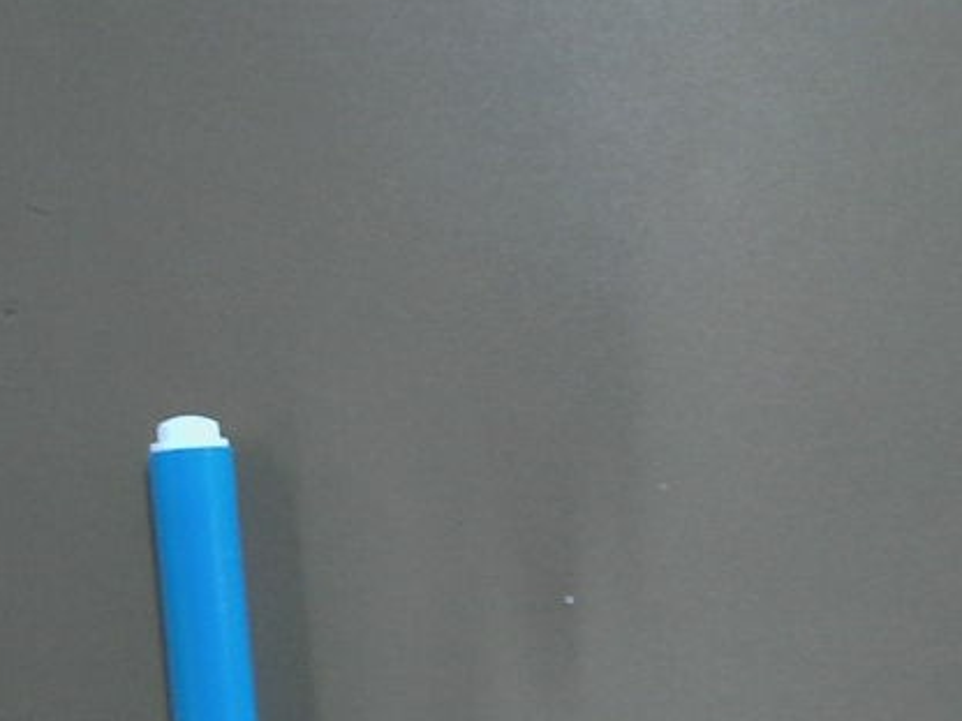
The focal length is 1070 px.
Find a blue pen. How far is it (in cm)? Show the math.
Location: (193, 470)
Edges: (171, 703), (254, 695)
Span in the image = √((254 − 171)² + (703 − 695)²) = 83 px
Real span ≈ 1.5 cm
Depth = focal length × real span / span in the image = 1070 × 1.5 / 83 = 19.3 cm
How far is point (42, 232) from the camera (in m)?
0.21
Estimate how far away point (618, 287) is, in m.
0.21
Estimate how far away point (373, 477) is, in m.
0.21
